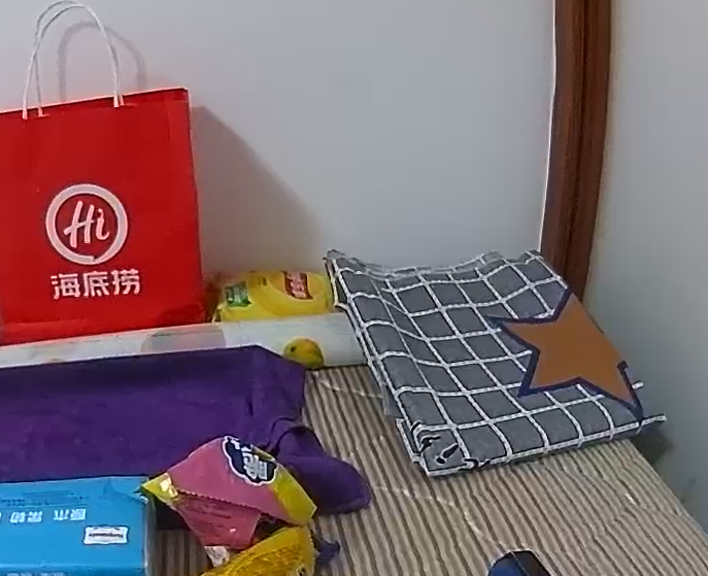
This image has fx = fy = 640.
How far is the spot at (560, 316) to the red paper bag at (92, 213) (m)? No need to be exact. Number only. 0.50
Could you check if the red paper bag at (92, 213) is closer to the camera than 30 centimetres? No.
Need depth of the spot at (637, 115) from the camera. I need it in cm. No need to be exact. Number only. 67
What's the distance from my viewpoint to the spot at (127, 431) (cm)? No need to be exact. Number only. 52
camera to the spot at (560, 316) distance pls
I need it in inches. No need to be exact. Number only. 26
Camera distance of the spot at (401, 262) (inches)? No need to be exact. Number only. 32
